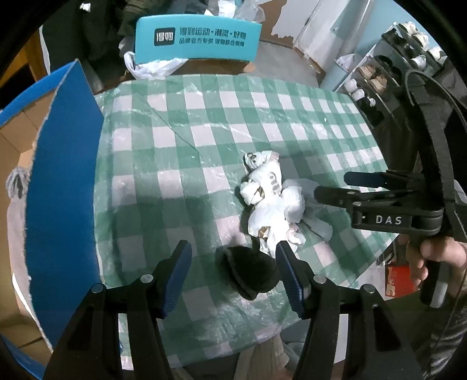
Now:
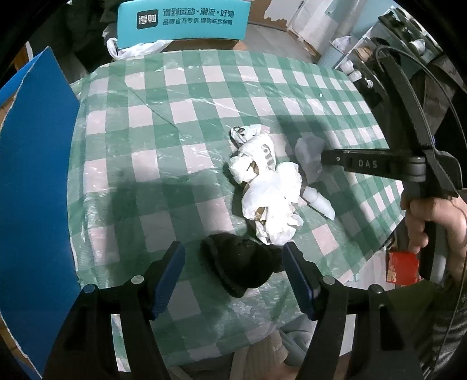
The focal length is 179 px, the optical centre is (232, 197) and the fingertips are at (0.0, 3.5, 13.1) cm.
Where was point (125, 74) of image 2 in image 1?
[147, 93]
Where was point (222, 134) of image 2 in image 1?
[237, 158]
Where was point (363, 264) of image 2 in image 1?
[359, 276]
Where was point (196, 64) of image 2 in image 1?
[214, 89]
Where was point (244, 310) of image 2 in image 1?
[254, 313]
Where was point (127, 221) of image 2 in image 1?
[154, 232]
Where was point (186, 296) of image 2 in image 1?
[204, 299]
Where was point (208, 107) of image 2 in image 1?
[225, 132]
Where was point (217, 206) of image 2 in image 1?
[232, 222]
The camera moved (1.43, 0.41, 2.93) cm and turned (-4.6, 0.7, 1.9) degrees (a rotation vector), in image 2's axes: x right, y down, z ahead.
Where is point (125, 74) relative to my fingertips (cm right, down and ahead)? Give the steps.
Match in image 1: (147, 93)
Lens distortion: too large to triangulate
Depth ≈ 17.5 cm
Right of the camera ≈ -15.3 cm
Down from the camera ≈ -17.5 cm
From the fingertips = (right, down, depth) − fingertips = (-15.3, -17.5, 17.5) − (0.0, 3.5, 13.1) = (-15.3, -21.0, 4.4) cm
Would closing now pinch that exact spot? no
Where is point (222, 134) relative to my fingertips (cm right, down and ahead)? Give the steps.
Match in image 1: (237, 158)
Lens distortion: too large to triangulate
Depth ≈ 20.8 cm
Right of the camera ≈ -1.2 cm
Down from the camera ≈ -7.6 cm
From the fingertips = (right, down, depth) − fingertips = (-1.2, -7.6, 20.8) − (0.0, 3.5, 13.1) = (-1.2, -11.1, 7.7) cm
Would closing now pinch that exact spot? no
